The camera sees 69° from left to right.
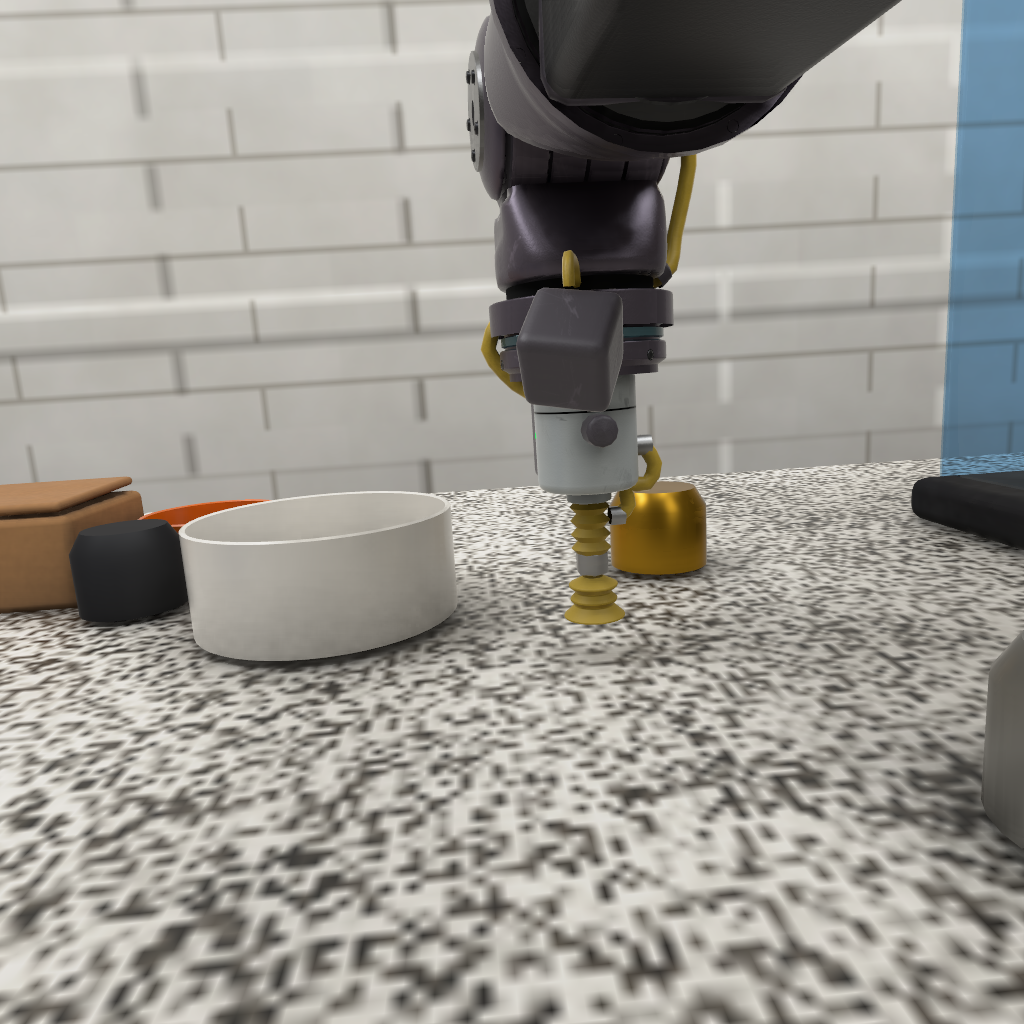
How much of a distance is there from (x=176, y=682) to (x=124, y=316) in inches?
34.21

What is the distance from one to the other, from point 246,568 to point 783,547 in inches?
12.76

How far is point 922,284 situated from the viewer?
1.07 m

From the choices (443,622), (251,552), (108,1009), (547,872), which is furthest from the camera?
(443,622)

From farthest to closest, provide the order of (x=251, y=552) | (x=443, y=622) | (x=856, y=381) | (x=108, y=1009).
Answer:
(x=856, y=381)
(x=443, y=622)
(x=251, y=552)
(x=108, y=1009)

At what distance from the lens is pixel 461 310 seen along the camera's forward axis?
103.4 cm

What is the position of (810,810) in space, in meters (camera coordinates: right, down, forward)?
(0.079, 0.079, 0.196)

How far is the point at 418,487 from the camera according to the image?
1.08 m

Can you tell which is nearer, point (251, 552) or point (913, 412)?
point (251, 552)

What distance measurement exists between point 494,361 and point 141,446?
91.6 centimetres

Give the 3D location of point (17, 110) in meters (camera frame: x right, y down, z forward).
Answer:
(-0.639, -0.519, 0.954)

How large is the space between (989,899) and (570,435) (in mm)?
179

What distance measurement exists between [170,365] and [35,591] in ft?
2.24

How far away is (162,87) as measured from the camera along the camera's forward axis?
0.96 metres

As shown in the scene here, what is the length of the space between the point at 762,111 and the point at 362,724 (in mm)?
223

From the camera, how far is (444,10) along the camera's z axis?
964mm

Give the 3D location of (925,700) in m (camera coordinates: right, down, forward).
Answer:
(0.142, 0.065, 0.253)

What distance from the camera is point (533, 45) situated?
0.17 m

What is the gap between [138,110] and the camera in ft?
3.16

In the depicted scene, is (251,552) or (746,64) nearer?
(746,64)

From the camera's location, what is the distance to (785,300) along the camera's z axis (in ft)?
3.48

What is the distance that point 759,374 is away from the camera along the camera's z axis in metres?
1.08

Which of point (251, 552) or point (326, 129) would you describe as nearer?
point (251, 552)
